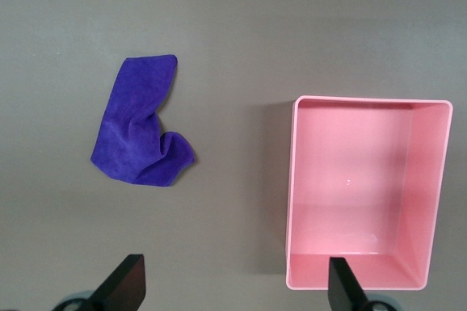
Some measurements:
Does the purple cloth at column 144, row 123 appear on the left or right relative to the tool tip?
left

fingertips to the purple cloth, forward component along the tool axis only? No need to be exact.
398 millimetres

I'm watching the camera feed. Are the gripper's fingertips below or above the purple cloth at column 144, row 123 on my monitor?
below

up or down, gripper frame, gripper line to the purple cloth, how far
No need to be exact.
60 millimetres up

